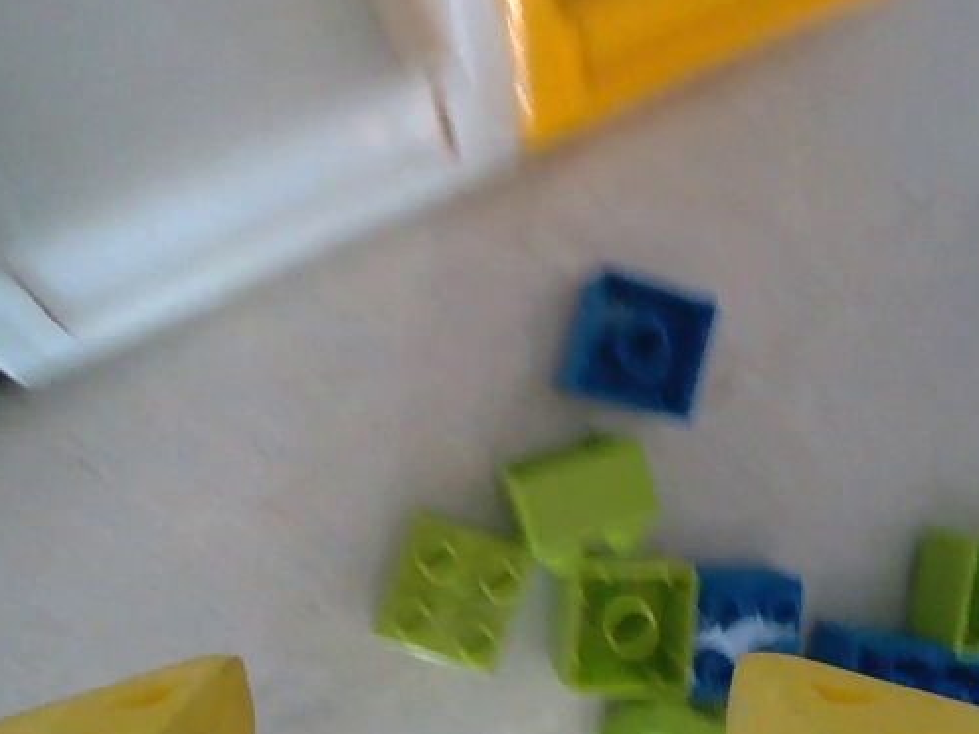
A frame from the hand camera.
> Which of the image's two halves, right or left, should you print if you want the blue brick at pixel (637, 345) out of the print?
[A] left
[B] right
[A]
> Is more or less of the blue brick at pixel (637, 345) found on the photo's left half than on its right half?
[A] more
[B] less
[B]
